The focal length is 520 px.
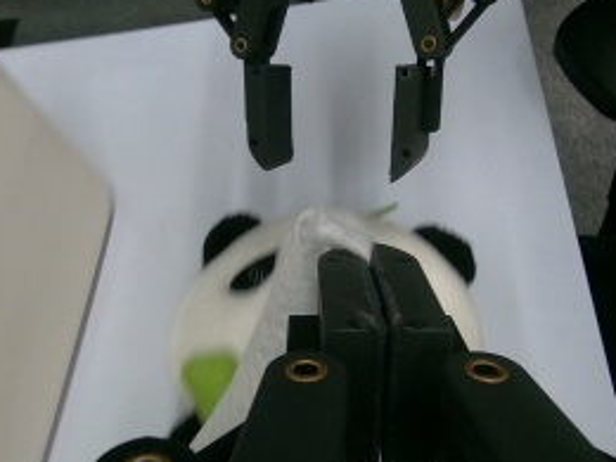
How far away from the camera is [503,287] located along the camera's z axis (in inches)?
11.46

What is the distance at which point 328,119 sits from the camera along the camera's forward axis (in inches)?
14.22

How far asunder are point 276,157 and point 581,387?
198mm

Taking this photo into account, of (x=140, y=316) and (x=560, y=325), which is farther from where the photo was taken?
(x=140, y=316)

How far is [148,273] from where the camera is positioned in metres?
0.334

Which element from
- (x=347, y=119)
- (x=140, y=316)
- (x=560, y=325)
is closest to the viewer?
(x=560, y=325)

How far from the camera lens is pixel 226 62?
0.399 metres

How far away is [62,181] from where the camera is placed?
298 mm

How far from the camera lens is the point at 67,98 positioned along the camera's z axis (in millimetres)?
411

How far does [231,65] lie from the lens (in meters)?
0.397

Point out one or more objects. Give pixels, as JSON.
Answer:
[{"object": "panda", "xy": [212, 323]}, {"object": "thin white tissue", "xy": [290, 287]}]

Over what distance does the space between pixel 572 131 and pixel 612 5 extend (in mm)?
846

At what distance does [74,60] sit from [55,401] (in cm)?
27.6

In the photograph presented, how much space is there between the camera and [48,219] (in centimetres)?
28.5

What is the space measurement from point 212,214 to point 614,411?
0.852 ft

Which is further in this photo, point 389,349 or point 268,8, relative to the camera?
point 268,8

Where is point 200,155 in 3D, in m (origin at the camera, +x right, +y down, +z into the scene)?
(-0.076, -0.053, 0.367)

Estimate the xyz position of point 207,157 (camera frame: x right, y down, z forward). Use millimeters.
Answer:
(-70, -51, 365)
